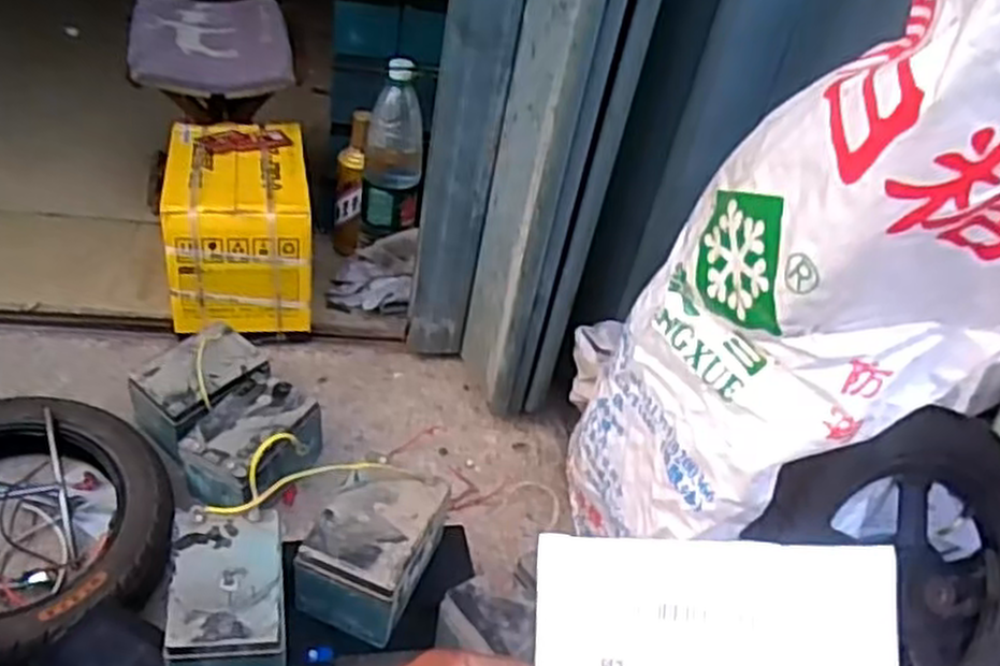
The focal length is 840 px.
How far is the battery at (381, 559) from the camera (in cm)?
82.5
